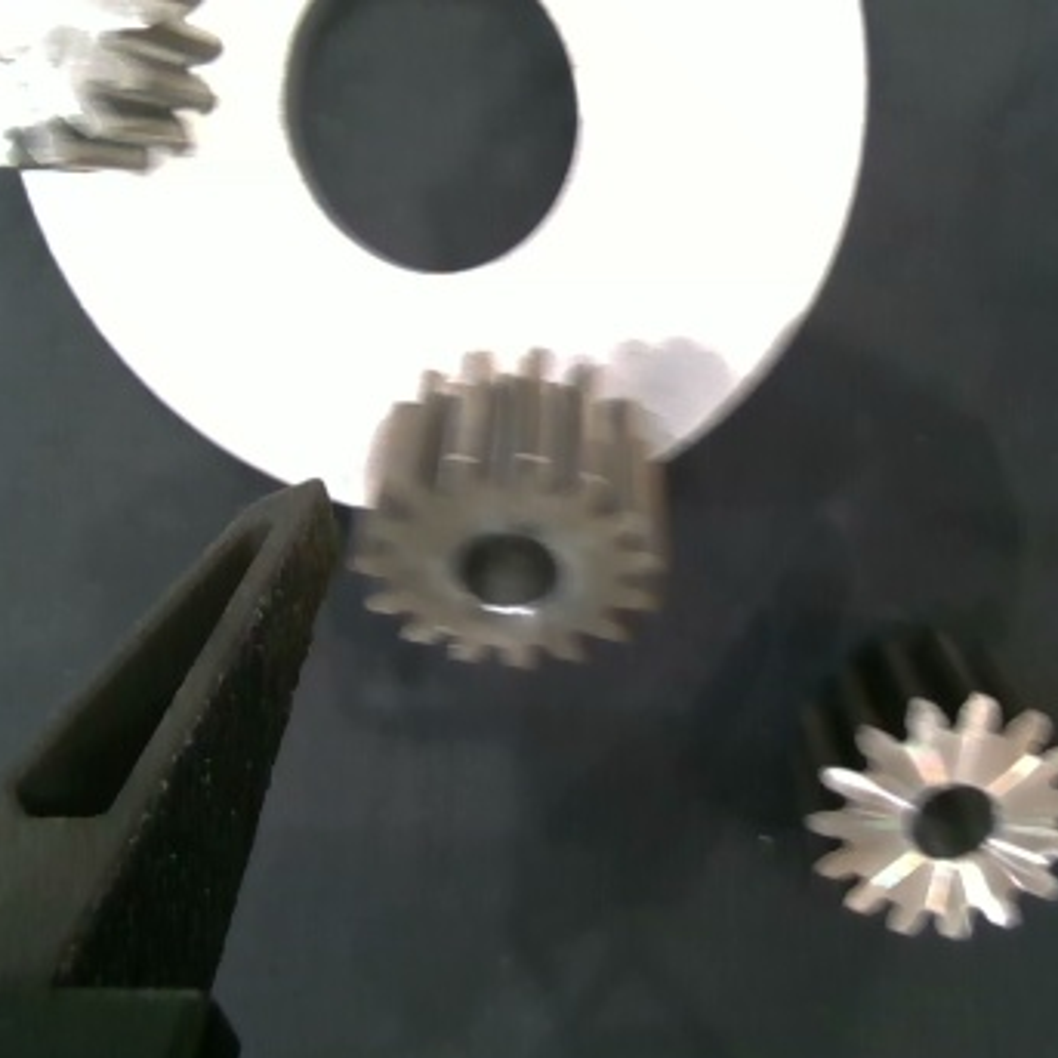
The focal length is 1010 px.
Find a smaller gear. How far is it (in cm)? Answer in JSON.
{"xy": [513, 535], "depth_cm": 14.2}
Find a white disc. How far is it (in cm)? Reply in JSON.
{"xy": [282, 334], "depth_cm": 17.0}
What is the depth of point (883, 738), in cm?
16.9
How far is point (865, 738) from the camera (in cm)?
17.1
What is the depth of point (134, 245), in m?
0.165
